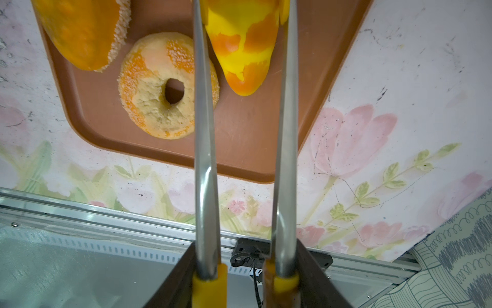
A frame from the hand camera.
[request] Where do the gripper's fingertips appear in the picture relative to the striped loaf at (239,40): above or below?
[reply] below
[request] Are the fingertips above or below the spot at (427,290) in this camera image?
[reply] above
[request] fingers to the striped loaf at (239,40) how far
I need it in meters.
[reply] 0.133
